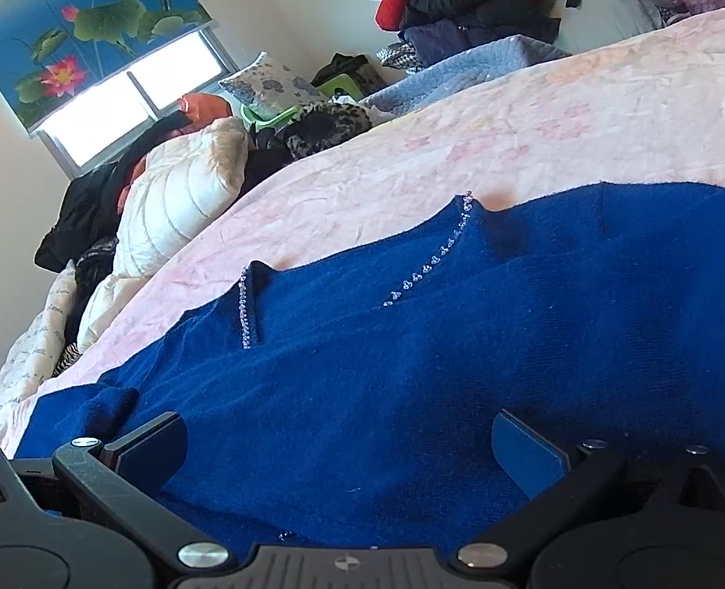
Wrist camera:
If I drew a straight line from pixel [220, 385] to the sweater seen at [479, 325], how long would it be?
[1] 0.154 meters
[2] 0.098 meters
[1] 0.154 meters
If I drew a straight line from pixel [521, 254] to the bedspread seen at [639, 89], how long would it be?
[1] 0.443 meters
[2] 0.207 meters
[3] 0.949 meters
[2] 0.207 meters
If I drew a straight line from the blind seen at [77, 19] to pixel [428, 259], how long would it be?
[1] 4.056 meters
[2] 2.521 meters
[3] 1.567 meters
[2] 2.521 meters
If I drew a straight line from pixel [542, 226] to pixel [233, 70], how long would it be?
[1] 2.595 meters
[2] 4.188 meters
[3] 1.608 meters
[1] 2.595 meters
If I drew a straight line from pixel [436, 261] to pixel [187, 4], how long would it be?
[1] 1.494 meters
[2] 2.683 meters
[2] 2.683 meters
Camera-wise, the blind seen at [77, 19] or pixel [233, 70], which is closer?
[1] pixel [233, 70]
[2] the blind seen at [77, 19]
[2] the blind seen at [77, 19]
